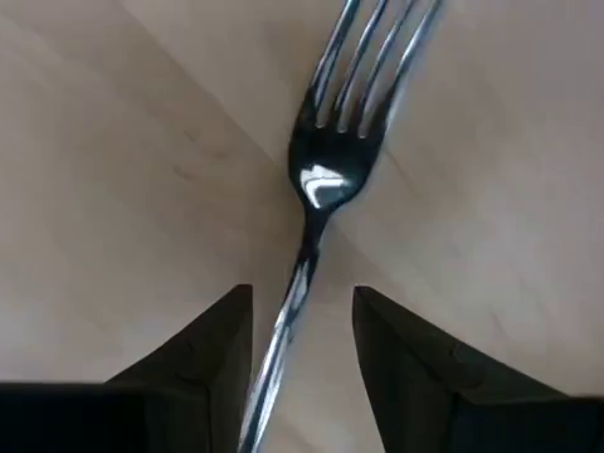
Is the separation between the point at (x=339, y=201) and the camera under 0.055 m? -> no
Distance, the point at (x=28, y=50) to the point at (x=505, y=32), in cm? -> They're about 10.3 cm apart.
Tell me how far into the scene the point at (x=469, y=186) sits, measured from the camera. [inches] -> Its depth is about 4.3 in.
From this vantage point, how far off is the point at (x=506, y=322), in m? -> Looks like 0.133 m.
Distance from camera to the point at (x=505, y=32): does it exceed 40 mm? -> yes
